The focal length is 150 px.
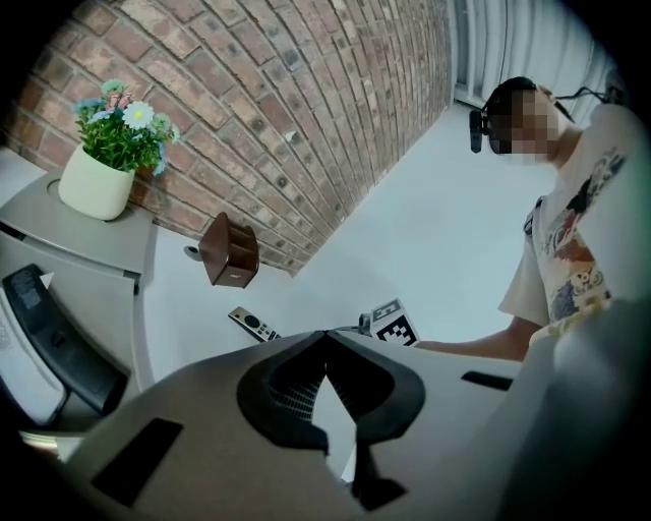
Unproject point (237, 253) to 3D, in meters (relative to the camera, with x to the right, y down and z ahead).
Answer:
(-0.217, -0.010, 0.357)

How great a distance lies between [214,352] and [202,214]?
1.127 feet

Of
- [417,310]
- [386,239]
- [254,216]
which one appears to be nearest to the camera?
[254,216]

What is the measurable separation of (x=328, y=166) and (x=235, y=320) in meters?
0.56

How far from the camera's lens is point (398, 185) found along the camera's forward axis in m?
0.77

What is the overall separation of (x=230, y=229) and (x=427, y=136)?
1277 mm

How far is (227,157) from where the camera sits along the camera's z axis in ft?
0.98

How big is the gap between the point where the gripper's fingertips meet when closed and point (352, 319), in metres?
0.65

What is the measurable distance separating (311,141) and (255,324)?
1.732ft

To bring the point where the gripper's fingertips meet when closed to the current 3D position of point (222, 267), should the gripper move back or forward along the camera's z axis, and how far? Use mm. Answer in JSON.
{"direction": "forward", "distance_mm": 185}

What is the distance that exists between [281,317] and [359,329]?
0.23 m

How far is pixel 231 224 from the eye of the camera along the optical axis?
1.200 feet

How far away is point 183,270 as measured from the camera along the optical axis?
25.7 centimetres

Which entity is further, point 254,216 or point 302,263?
point 302,263

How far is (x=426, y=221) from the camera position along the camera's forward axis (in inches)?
26.58

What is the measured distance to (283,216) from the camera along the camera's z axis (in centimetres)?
54.2

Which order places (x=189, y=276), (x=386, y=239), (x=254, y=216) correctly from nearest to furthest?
1. (x=189, y=276)
2. (x=254, y=216)
3. (x=386, y=239)

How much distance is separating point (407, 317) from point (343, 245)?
2.020 feet

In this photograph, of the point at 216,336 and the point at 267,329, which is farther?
the point at 267,329

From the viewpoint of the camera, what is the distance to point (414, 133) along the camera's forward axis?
0.71m

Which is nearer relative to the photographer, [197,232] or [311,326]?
[197,232]

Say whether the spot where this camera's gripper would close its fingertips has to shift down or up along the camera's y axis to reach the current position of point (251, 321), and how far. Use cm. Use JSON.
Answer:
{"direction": "down", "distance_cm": 7.9}

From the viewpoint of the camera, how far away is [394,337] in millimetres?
205

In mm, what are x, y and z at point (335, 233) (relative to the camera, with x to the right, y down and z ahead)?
(61, -135, 835)

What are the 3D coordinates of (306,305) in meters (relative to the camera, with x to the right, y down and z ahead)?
(-0.071, 0.197, 0.612)

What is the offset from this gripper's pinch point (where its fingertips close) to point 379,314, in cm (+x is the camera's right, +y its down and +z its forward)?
(8.7, 4.4, 13.5)

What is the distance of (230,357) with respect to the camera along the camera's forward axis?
0.212 ft
